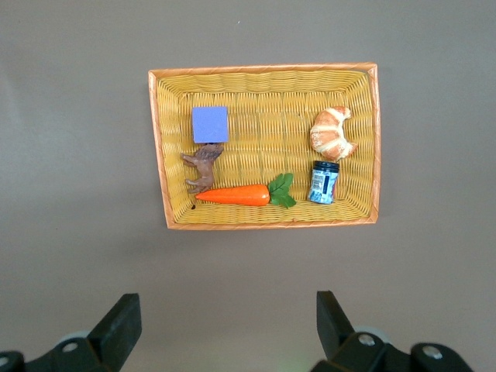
Would a photo of the yellow tray at (274, 102) taken from the same distance as one of the can at (326, 170) show it smaller?
[a] yes
[b] no
[b]
If a lid made to fit the yellow tray at (274, 102) were put over the can at (326, 170), would it be too small?
[a] yes
[b] no
[b]
Is the can at (326, 170)'s pixel x-coordinate greater than half the image width?
[a] no
[b] yes
[b]
Moving from the can at (326, 170) to the cube at (209, 119), does the horizontal pixel coordinate increase?
[a] yes
[b] no
[b]
